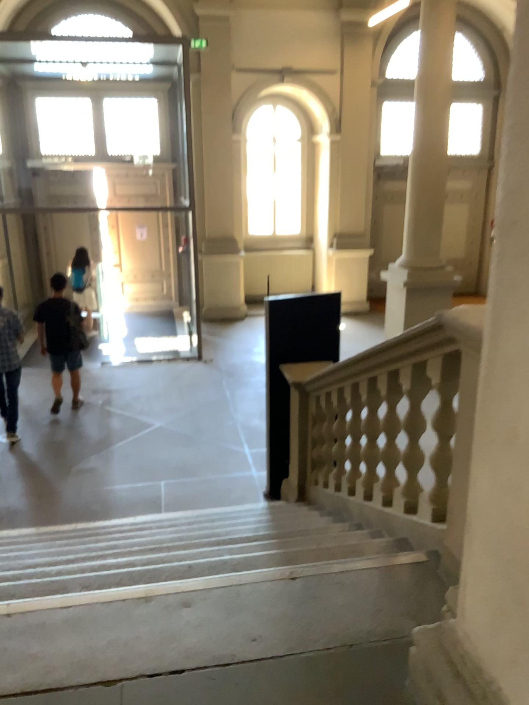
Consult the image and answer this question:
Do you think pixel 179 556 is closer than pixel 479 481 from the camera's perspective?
No

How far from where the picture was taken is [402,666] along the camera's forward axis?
181 centimetres

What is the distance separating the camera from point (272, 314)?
494 centimetres

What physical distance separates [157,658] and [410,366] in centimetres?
158

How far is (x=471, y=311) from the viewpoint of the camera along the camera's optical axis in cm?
194

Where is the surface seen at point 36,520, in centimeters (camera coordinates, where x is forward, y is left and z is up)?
(434, 168, -130)

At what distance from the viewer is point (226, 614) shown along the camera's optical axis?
80.9 inches

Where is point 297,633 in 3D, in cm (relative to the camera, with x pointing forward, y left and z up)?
(196, -11, -96)

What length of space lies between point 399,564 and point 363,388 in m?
1.20

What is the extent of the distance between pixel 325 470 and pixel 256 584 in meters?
2.09

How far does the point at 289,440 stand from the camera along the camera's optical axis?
486 cm

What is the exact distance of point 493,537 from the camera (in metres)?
1.41

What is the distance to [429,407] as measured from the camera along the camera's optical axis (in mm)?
2605

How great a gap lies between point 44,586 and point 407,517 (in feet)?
5.38

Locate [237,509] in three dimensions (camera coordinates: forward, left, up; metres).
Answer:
(3.97, 0.18, -1.11)

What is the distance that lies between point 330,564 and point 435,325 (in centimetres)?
103

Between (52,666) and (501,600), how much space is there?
53.7 inches

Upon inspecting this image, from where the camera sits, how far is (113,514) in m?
4.48

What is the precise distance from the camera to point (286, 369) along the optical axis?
4.63 metres
